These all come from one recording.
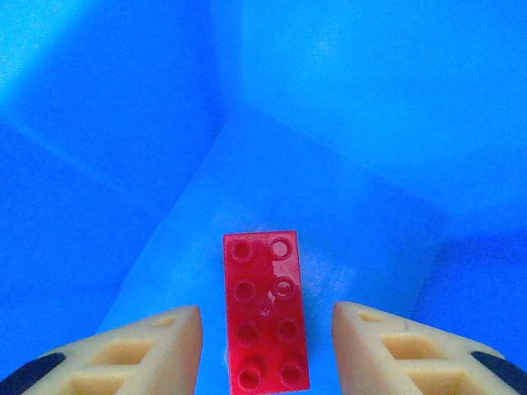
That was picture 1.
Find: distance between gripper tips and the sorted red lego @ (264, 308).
Around 4 centimeters
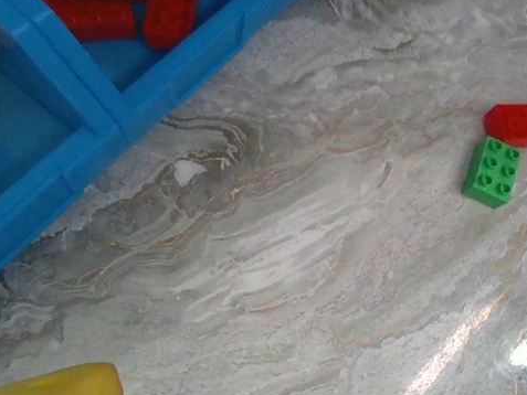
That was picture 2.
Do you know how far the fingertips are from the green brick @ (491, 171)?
Around 29 centimeters
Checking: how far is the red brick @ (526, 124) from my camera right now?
Around 35 centimeters
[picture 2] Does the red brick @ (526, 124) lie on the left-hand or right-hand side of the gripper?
Right
